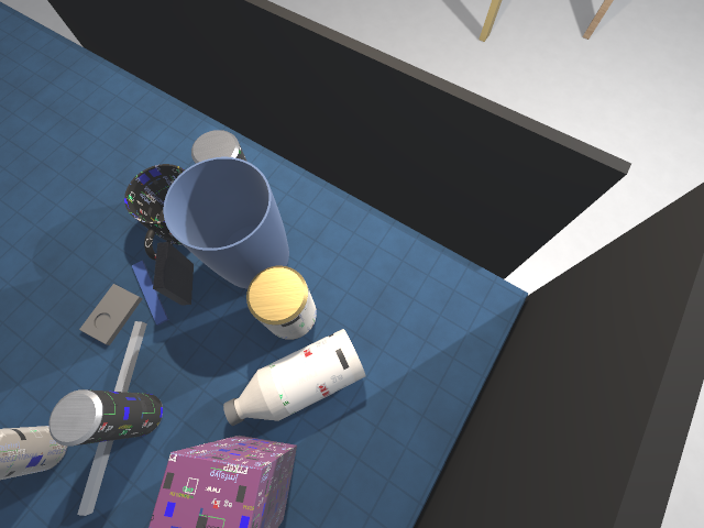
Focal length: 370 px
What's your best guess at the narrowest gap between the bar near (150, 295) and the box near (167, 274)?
2.4 centimeters.
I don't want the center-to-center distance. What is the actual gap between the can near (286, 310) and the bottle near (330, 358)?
2.2 centimeters.
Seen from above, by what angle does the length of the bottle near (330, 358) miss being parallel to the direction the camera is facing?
66 degrees.
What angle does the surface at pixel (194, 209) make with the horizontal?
89 degrees.
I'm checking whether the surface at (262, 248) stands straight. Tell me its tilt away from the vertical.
1 degree.
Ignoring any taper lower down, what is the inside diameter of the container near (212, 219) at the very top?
11.8 centimeters.
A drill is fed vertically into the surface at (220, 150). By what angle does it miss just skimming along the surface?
90 degrees.
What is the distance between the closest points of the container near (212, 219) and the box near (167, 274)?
3.4 centimeters.
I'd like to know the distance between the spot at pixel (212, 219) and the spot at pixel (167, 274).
10.0 centimeters.
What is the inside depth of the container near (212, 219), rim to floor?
16.2 centimeters.
